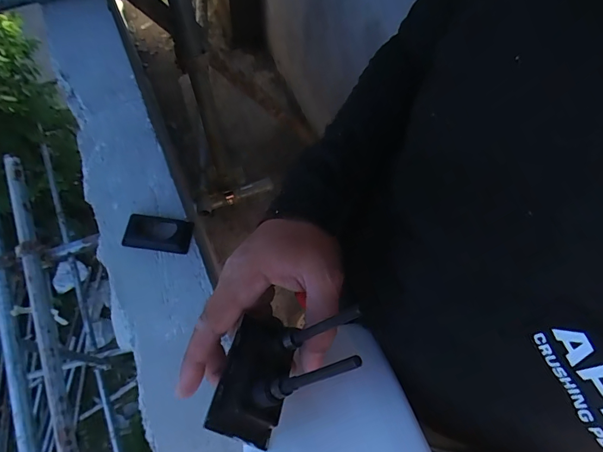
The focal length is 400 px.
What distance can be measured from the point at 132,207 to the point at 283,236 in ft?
1.061

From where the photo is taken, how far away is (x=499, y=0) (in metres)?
0.250

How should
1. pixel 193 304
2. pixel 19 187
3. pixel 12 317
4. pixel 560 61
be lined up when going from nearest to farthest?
pixel 560 61 → pixel 193 304 → pixel 12 317 → pixel 19 187

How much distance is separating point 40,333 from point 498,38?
4.734 feet

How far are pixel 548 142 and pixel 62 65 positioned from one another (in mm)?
659

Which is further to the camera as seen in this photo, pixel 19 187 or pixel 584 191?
pixel 19 187

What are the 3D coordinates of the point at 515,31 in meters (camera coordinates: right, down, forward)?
(0.134, -0.122, 0.251)

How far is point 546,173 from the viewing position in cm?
26.2

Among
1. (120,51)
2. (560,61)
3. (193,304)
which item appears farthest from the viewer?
(120,51)

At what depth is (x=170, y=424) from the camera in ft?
1.363

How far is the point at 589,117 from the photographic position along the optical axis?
24.9 centimetres

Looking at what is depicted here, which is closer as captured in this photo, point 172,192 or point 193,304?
point 193,304

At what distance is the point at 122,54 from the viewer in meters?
0.624

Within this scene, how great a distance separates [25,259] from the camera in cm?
129.2

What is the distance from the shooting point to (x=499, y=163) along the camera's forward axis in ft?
0.896

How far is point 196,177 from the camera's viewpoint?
4.726 feet

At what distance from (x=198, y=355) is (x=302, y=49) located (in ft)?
4.356

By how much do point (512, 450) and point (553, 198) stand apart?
0.553 feet

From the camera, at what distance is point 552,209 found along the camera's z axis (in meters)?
0.260

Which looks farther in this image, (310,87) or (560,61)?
(310,87)

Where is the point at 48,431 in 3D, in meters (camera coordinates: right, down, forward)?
(-0.744, 0.602, 1.174)

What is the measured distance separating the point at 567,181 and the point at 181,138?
5.213 feet

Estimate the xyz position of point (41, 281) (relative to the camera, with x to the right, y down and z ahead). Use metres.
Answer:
(-0.869, 0.184, 1.337)
